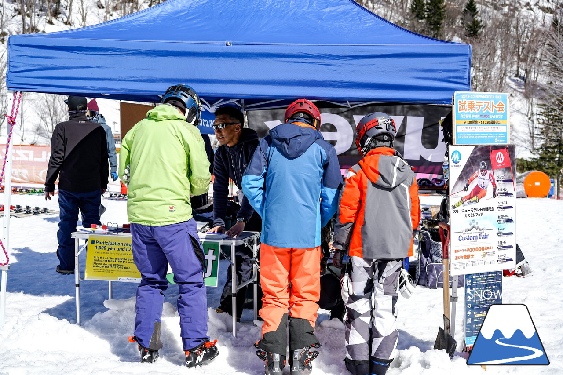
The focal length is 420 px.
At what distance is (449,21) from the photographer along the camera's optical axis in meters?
45.8

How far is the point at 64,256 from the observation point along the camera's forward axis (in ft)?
17.3

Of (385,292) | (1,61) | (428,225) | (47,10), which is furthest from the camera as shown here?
(47,10)

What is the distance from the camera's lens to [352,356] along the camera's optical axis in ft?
9.20

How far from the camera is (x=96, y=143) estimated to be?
516 centimetres

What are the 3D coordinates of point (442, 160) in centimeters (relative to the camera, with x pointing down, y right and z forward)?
(-37, 220, 574)

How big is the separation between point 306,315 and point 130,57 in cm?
244

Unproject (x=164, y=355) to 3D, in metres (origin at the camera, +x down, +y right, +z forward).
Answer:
(1.26, -0.88, 3.16)

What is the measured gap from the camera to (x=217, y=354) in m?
3.01

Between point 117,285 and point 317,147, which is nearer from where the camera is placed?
point 317,147

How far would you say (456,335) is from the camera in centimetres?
356

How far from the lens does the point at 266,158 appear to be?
3000 mm

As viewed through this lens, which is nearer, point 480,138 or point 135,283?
point 480,138

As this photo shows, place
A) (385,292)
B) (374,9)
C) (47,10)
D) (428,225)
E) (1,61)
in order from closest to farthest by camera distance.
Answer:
1. (385,292)
2. (428,225)
3. (1,61)
4. (47,10)
5. (374,9)

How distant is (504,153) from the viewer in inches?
119

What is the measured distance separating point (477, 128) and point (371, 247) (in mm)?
1162

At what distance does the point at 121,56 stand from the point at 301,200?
1915mm

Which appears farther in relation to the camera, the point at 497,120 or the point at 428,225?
the point at 428,225

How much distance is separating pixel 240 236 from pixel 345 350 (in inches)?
50.1

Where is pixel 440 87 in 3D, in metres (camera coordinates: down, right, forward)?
(-0.78, 1.25, 3.31)

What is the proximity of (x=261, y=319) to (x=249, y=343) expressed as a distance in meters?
0.39

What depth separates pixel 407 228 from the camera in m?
2.82

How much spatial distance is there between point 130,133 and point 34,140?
26.4 metres
